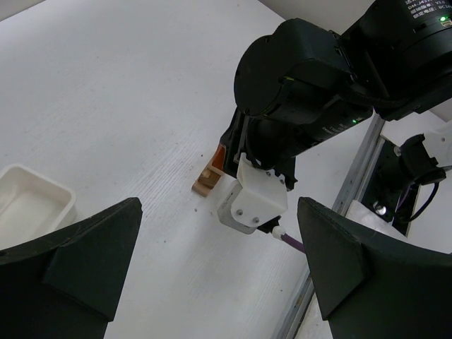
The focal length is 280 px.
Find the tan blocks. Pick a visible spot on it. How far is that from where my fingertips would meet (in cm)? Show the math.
Where the fingertips would meet: at (217, 203), depth: about 14.9 cm
Tan blocks: at (206, 182), depth: about 45.4 cm
Ahead = object depth - fingertip depth = 45.4 - 14.9 = 30.5 cm
Right of the fingertips: about -2.9 cm
Down from the fingertips: about -0.1 cm
Total distance = sqrt(ahead^2 + right^2 + down^2) = sqrt(30.5^2 + (-2.9)^2 + (-0.1)^2) = 30.6 cm
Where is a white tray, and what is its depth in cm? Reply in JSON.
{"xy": [32, 201], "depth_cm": 39.5}
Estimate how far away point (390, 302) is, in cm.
6.3
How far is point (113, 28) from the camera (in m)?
0.559
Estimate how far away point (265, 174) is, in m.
0.288
